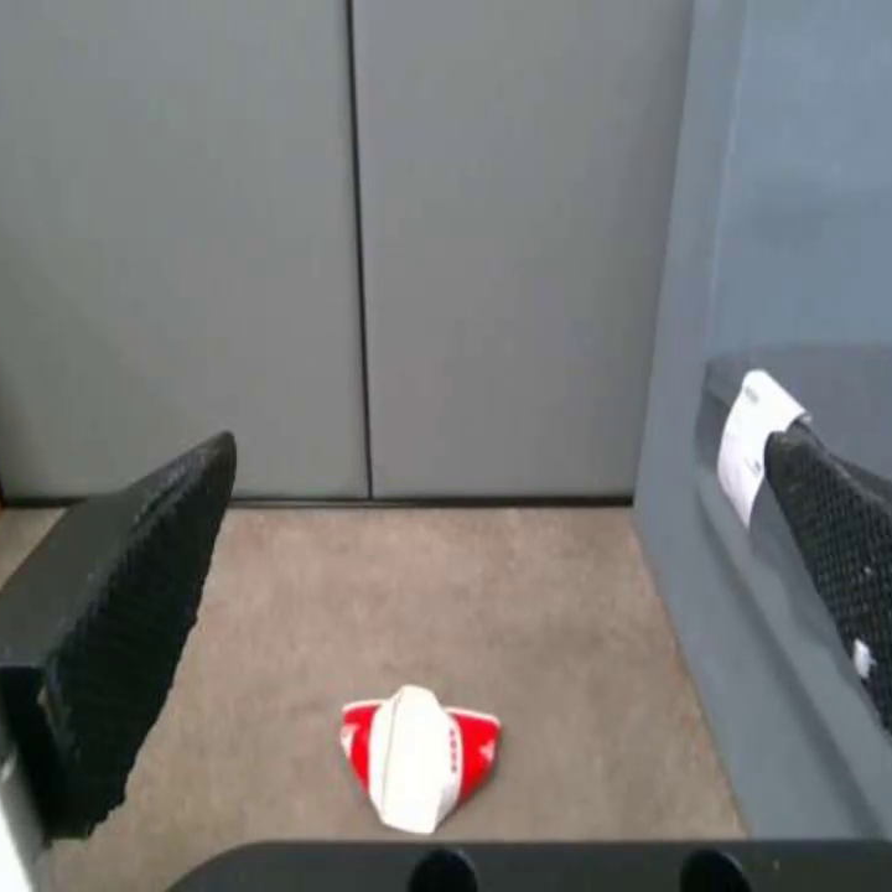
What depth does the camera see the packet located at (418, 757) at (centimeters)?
58.4 cm

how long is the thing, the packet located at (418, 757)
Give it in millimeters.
149 mm

